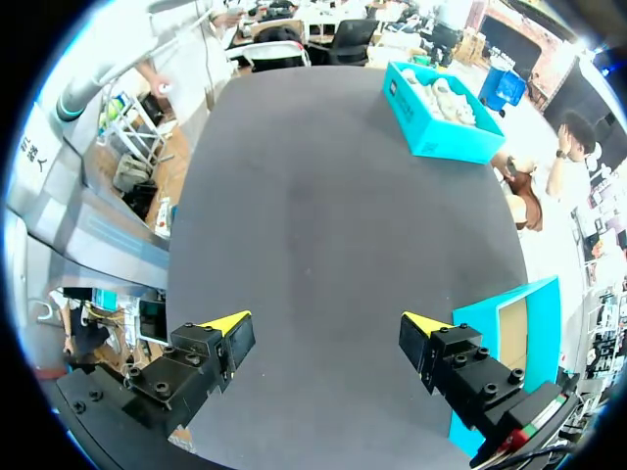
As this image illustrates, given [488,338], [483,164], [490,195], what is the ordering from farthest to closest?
[483,164] > [490,195] > [488,338]

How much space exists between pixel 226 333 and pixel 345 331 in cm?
32.2

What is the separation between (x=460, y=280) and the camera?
39.2 cm

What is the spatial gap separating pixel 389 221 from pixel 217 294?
39.7cm

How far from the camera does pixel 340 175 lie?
468 mm

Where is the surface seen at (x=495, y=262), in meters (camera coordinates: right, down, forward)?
(0.438, 0.057, 0.404)

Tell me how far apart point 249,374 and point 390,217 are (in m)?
0.45

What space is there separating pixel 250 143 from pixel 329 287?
1.444ft

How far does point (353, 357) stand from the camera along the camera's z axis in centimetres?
34.4

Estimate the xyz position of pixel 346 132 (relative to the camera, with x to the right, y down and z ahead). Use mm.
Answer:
(53, -302, 518)

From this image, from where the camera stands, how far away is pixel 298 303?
0.38m

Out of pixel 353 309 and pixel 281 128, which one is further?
pixel 281 128

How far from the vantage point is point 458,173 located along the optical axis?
0.49 metres

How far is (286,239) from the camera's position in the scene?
0.42 meters

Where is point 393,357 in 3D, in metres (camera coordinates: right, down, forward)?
(0.129, 0.229, 0.343)

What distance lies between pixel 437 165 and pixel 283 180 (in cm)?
41.7

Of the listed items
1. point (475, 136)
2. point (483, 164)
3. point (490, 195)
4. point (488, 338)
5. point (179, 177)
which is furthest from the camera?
point (179, 177)

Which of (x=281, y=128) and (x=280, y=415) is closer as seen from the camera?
(x=280, y=415)

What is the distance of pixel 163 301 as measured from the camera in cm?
78.7

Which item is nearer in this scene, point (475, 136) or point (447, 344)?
point (447, 344)

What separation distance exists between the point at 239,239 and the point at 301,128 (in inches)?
13.87

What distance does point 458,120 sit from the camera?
19.05 inches

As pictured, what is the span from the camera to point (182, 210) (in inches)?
17.23
